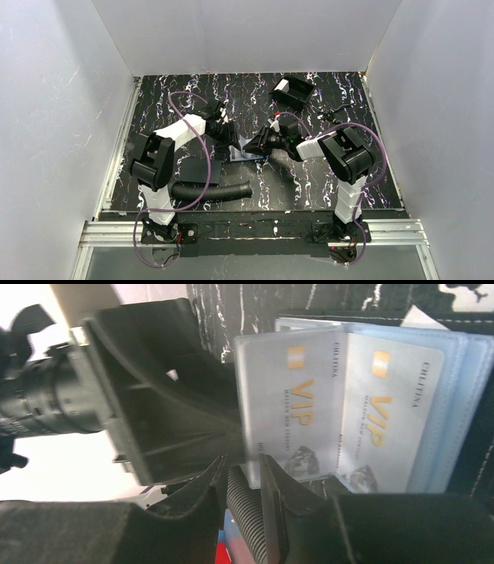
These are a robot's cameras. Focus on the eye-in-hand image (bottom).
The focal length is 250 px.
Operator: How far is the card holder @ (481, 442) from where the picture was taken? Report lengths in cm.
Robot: Approx. 8.9 cm
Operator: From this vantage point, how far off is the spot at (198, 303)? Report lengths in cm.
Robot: Approx. 46.8 cm
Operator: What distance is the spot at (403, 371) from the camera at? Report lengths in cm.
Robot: Approx. 10.2 cm
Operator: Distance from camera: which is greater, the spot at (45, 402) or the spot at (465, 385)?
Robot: The spot at (45, 402)
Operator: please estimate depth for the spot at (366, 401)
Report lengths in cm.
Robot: Approx. 12.5 cm
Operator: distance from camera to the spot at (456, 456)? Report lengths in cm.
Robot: Approx. 9.5 cm
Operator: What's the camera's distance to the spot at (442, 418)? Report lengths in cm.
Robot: Approx. 9.3 cm
